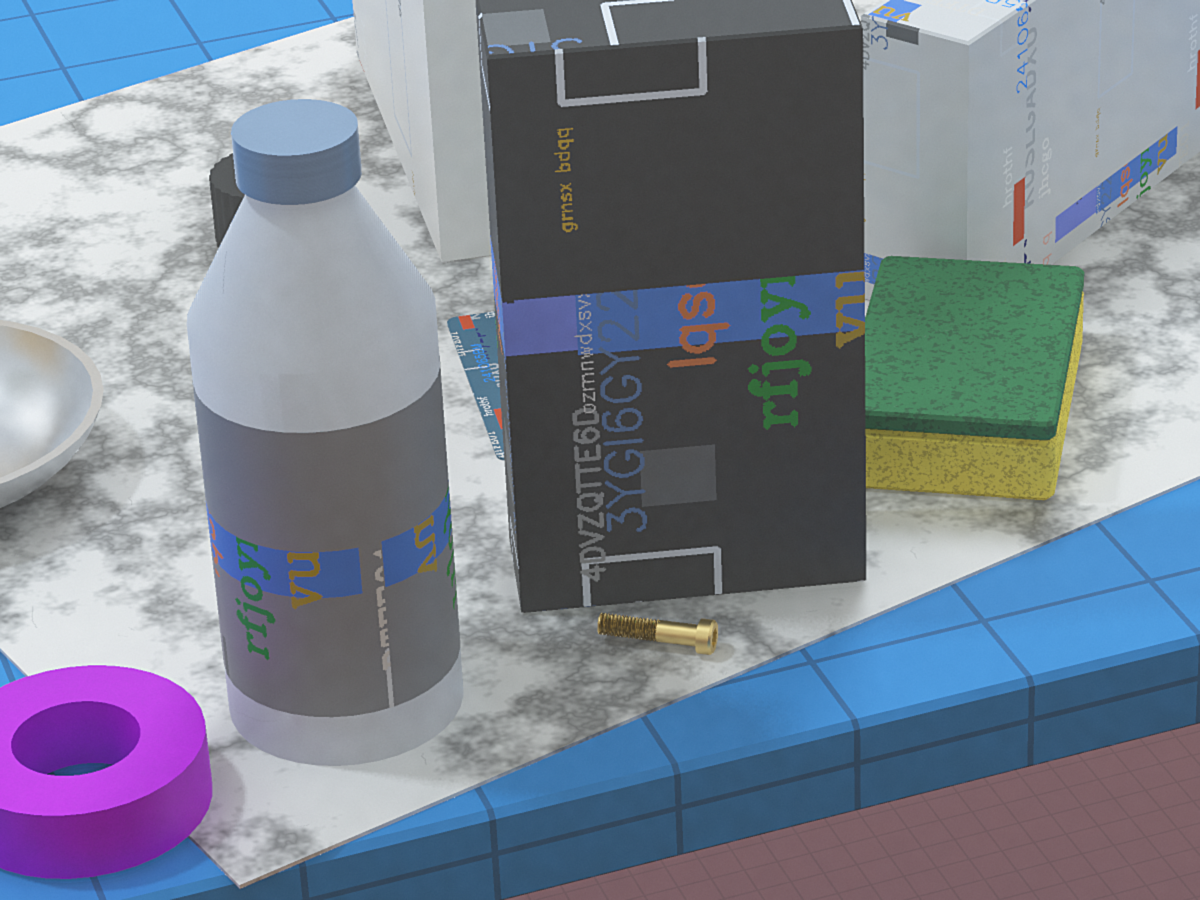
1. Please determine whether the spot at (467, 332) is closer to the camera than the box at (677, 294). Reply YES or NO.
NO.
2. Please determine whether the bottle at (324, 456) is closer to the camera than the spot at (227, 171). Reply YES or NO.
YES.
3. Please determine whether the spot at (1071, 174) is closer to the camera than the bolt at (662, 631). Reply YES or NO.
NO.
